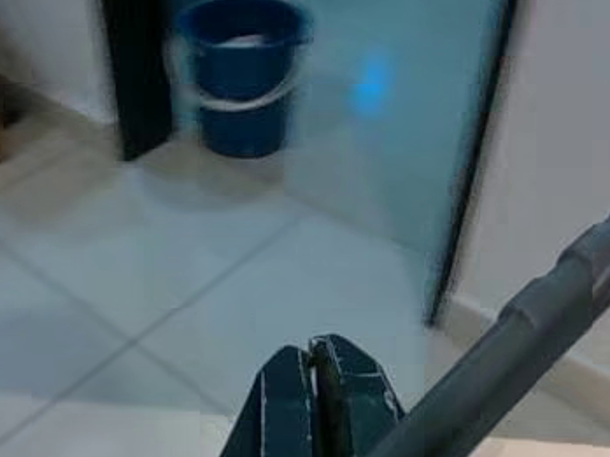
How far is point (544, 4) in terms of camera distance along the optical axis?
869 millimetres

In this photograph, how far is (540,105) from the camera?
922 millimetres

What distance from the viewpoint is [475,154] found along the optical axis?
1006 millimetres

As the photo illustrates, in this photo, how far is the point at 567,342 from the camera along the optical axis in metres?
0.066

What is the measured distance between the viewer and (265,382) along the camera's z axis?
0.088m

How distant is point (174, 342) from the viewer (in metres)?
1.154

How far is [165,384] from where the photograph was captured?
42.91 inches

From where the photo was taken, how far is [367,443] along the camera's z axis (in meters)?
0.075

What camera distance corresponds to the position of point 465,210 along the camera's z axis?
1057mm
